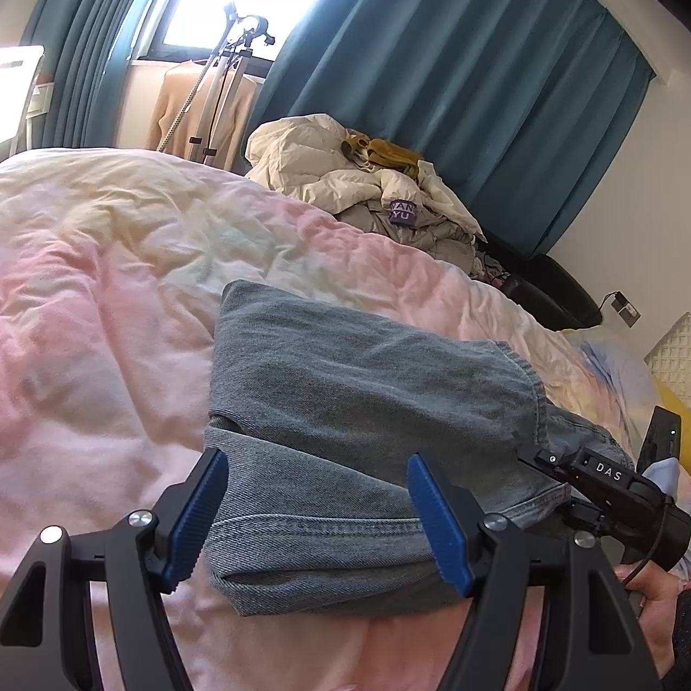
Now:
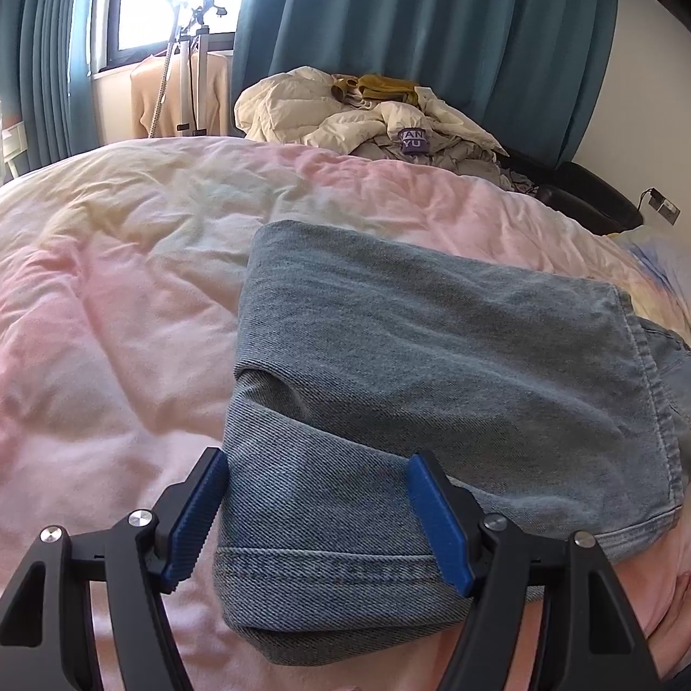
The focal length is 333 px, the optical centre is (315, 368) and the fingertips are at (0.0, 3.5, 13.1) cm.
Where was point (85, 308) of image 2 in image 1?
[101, 314]
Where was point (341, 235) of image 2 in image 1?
[316, 306]
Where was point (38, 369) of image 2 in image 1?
[58, 362]
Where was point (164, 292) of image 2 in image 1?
[173, 320]
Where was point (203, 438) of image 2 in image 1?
[197, 454]
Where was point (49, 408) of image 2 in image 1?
[66, 400]
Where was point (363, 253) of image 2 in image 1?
[334, 322]
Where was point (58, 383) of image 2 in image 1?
[78, 380]
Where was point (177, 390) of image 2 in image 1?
[181, 410]
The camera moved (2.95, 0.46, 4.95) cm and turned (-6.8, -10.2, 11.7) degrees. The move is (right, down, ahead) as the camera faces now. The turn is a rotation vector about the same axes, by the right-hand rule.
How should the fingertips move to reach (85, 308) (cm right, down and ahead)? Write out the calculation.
Same point in image 1: (101, 314)
Lens distortion: too large to triangulate
Depth by eye ~ 19.2 cm
Right of the camera ~ -16.3 cm
Down from the camera ~ -4.3 cm
From the fingertips = (right, down, depth) - fingertips = (-16.3, -4.3, 19.2) - (0.0, 3.5, 13.1) = (-16.3, -7.8, 6.1) cm
Is that point where the fingertips would close? no
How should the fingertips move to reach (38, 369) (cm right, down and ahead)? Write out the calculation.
Same point in image 1: (58, 362)
Lens distortion: too large to triangulate
Depth by eye ~ 14.6 cm
Right of the camera ~ -16.4 cm
Down from the camera ~ 0.1 cm
From the fingertips = (right, down, depth) - fingertips = (-16.4, 0.1, 14.6) - (0.0, 3.5, 13.1) = (-16.4, -3.4, 1.5) cm
Is that point where the fingertips would close? no
